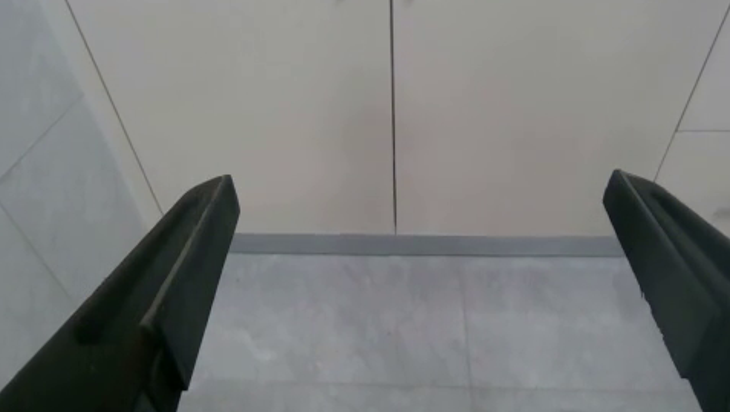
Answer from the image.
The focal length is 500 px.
(1) Next: depth of the surface at (299, 206) minus depth of the double cupboard doors at (283, 85).
Solution: 16.6 centimetres
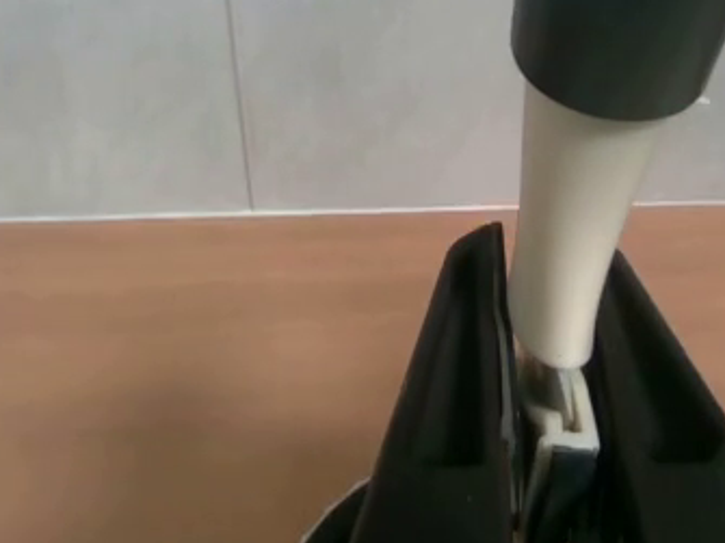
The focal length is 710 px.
(2) Next: depth of the surface at (394, 5) minus depth of the surface at (76, 528).
Solution: 16.5 centimetres
